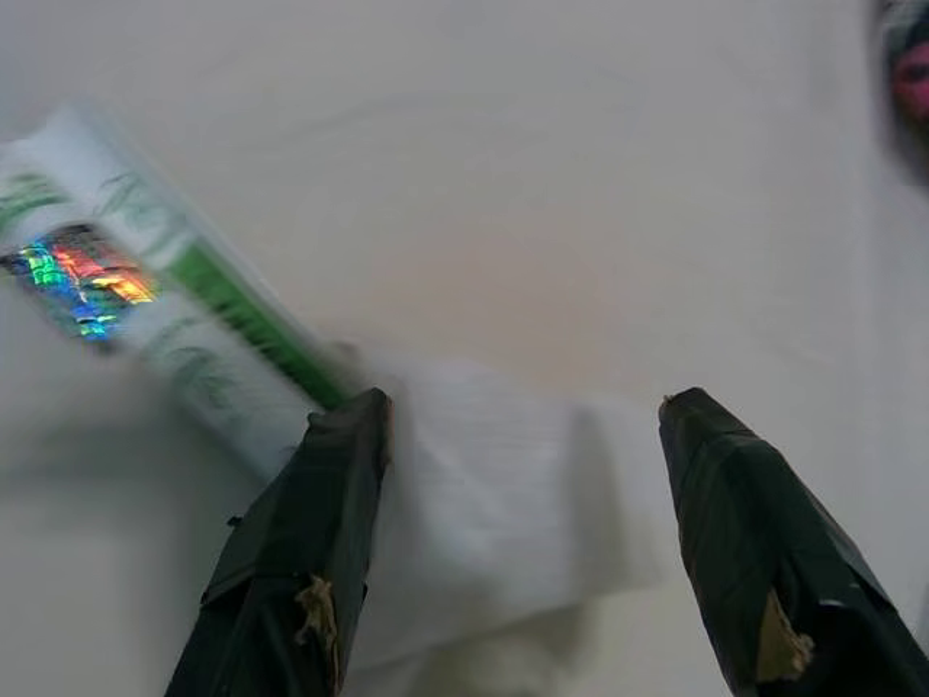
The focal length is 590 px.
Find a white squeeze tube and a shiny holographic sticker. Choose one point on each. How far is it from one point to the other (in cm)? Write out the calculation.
White squeeze tube: pixel (124, 267), depth ~ 11.1 cm
Shiny holographic sticker: pixel (84, 283), depth ~ 10.8 cm
Difference in the image plane ~ 0.6 cm
Depth difference = 11.1 - 10.8 = 0.3 cm
Straight-line distance = sqrt(difference in the image plane**2 + depth difference**2) = sqrt(0.6**2 + 0.3**2) = 0.7 cm
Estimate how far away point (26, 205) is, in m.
0.11
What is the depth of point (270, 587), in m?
0.06
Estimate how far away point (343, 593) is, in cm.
7.3
